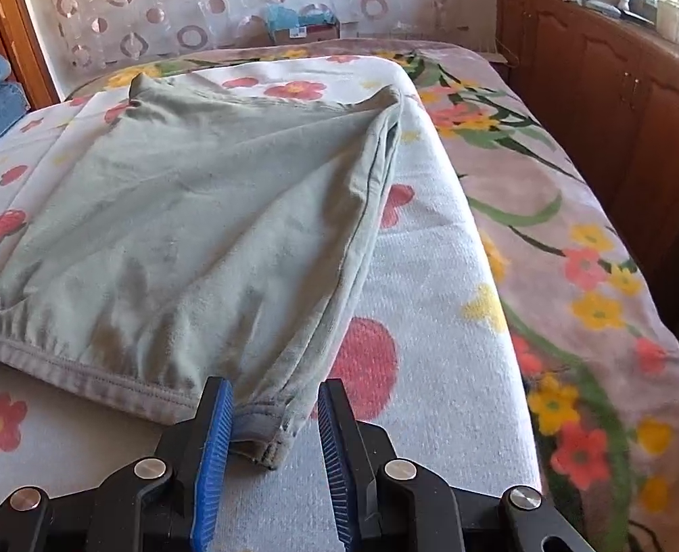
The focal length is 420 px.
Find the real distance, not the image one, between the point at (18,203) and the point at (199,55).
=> 1.30 m
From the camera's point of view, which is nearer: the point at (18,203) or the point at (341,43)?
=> The point at (18,203) is nearer the lens.
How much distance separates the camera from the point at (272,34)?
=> 1.69 m, roughly.
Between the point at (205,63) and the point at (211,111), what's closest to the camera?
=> I'd say the point at (211,111).
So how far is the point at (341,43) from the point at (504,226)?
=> Approximately 1.04 m.
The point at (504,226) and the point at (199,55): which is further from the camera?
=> The point at (199,55).
